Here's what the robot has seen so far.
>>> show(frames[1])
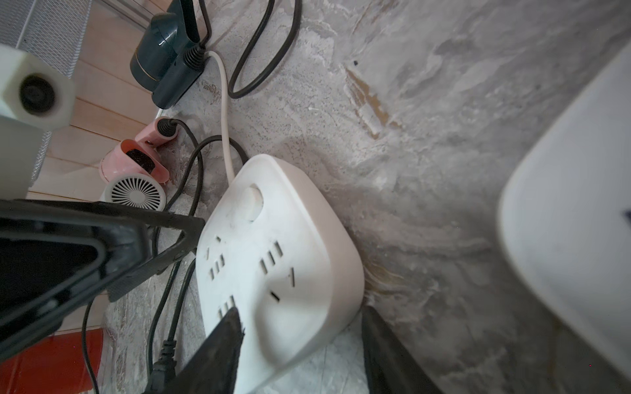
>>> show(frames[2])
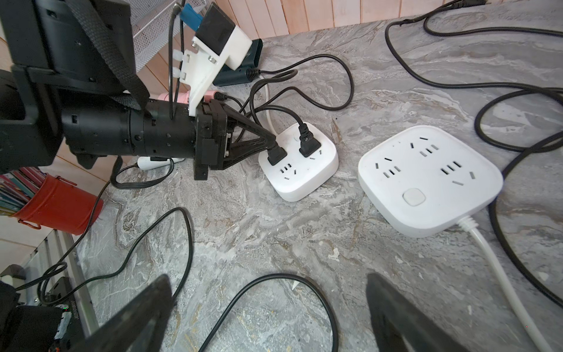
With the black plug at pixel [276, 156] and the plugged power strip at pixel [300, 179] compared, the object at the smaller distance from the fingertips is the plugged power strip.
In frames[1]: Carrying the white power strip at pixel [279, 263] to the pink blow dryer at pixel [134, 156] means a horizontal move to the left in the frame.
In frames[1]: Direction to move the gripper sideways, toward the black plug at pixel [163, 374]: left.
